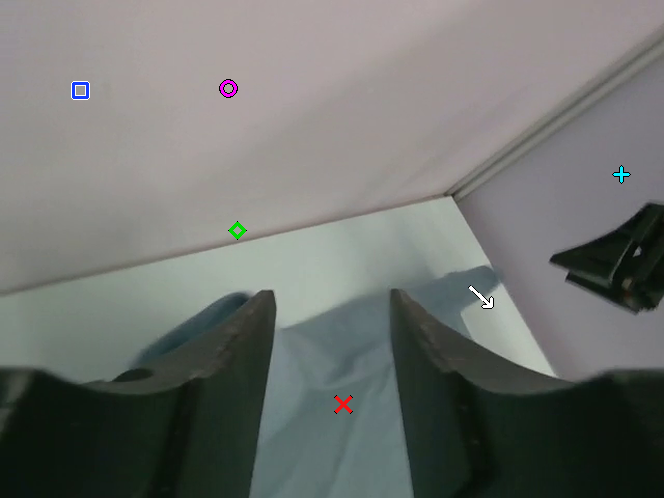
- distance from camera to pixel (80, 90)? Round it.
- around 21 centimeters
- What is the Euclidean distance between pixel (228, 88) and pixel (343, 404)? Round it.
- around 38 centimeters
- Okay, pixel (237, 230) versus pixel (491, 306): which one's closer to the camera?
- pixel (237, 230)
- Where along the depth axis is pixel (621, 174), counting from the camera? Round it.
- around 65 centimeters
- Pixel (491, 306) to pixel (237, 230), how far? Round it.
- around 50 centimeters
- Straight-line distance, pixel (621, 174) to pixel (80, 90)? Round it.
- around 74 centimeters
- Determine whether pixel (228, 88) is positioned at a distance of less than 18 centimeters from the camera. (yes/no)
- no
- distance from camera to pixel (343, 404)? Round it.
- around 50 centimeters
